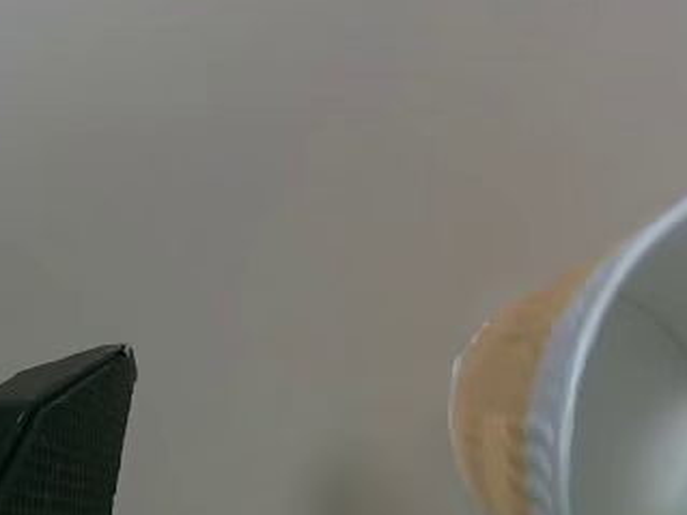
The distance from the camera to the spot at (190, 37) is 17.8 cm.
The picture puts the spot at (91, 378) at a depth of 8.8 cm.
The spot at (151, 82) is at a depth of 17.7 cm.
